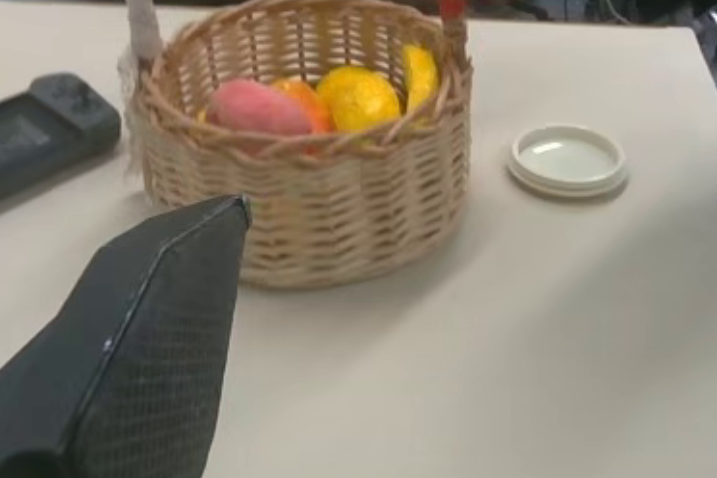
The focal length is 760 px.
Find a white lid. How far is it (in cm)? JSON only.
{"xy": [573, 160], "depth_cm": 53.2}
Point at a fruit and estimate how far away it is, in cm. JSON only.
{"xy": [295, 87], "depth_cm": 48.2}
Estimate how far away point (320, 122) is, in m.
0.466
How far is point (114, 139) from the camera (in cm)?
53.2
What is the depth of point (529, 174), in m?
0.503
